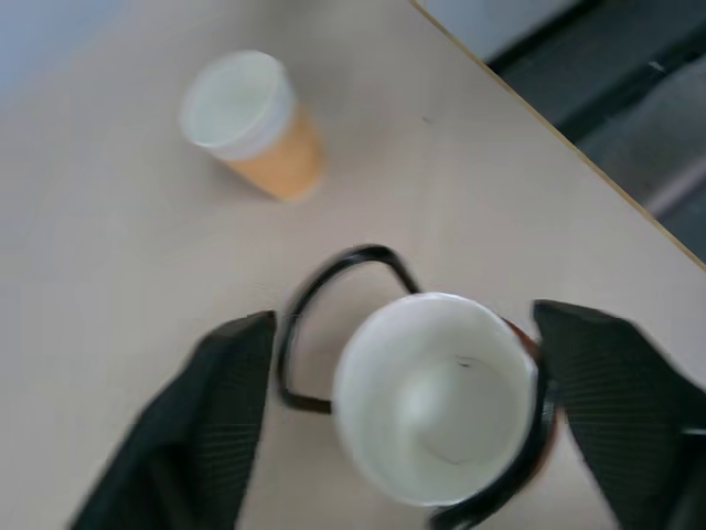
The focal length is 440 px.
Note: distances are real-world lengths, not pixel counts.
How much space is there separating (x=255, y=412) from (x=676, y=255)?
0.794ft

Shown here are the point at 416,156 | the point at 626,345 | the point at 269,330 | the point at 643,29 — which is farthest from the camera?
the point at 643,29

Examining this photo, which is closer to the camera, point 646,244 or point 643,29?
point 646,244

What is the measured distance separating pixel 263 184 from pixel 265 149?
1.46 inches

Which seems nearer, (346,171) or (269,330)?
(269,330)

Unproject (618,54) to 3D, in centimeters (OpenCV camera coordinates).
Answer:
(54.7, -43.9, 88.6)

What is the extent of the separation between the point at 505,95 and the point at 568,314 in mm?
243

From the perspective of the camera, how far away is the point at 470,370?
21.6 centimetres

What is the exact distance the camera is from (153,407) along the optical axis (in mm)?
66

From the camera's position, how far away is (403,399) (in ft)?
0.698

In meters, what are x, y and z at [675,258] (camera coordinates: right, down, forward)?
(0.172, -0.004, 0.229)

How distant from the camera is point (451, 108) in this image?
0.985 feet

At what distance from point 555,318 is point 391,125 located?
0.243 metres

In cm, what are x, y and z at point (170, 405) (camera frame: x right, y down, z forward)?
(-2.8, 2.1, 6.5)

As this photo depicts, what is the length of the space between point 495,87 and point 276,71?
0.148m

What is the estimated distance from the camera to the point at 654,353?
0.071 m

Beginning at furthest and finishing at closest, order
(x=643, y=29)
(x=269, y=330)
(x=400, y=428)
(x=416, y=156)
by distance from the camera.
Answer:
(x=643, y=29)
(x=416, y=156)
(x=400, y=428)
(x=269, y=330)

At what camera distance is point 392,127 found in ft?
1.014

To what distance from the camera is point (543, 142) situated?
0.892 feet

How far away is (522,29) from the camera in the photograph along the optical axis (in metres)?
0.906

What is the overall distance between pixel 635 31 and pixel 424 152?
2.948 ft

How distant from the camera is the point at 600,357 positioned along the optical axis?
0.077 metres
